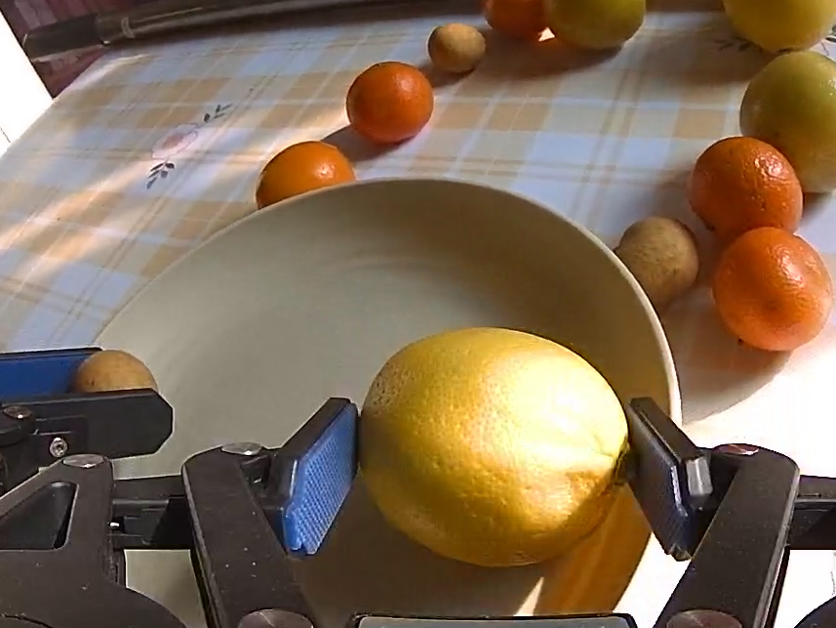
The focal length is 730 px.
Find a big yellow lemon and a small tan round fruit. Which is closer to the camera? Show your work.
Big yellow lemon: at (489, 437), depth ≈ 11.8 cm
Small tan round fruit: at (657, 251), depth ≈ 21.0 cm
Depths: 11.8 < 21.0
Answer: big yellow lemon
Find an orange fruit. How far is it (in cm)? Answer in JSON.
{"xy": [771, 286], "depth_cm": 18.3}
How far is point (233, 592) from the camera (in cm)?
6.0
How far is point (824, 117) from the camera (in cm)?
20.9
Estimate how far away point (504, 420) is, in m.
0.119
